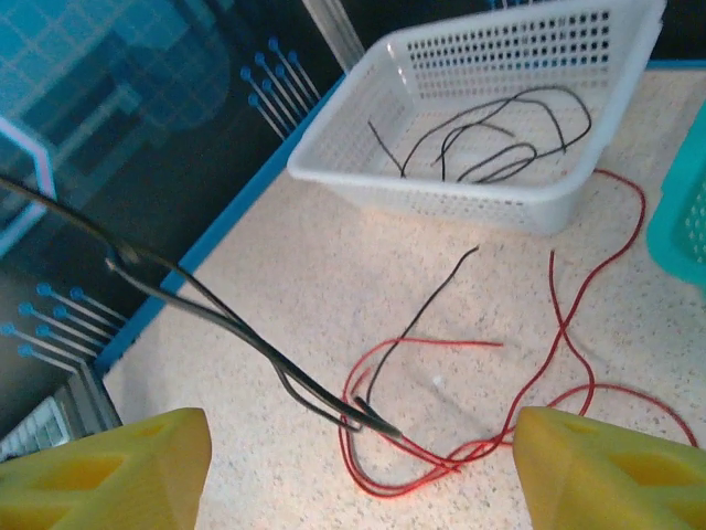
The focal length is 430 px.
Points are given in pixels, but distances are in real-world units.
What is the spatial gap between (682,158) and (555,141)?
20.1cm

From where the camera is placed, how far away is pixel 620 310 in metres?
0.35

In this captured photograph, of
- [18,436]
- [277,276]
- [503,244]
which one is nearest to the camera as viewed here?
[503,244]

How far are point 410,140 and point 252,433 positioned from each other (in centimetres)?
42.7

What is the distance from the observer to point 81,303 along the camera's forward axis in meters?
0.68

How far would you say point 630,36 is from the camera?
0.41m

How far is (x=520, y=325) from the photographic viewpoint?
38.7 centimetres

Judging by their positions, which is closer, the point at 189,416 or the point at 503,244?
the point at 189,416

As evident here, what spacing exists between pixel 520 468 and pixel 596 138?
313 millimetres

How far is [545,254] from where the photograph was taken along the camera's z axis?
41.3 centimetres

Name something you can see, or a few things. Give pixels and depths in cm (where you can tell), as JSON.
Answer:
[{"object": "black cable", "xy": [221, 315]}, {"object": "white basket", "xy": [441, 193], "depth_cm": 37.8}]

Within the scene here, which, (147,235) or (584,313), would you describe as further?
(147,235)

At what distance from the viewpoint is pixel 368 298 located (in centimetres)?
49.0

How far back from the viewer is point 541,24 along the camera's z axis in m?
0.47

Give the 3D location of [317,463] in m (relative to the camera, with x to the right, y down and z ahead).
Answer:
(-0.036, 0.184, 0.408)

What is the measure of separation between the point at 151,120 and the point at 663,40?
68.0cm

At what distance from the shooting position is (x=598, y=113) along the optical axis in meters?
0.47

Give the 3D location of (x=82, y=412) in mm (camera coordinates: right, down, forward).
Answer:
(-402, 211, 631)
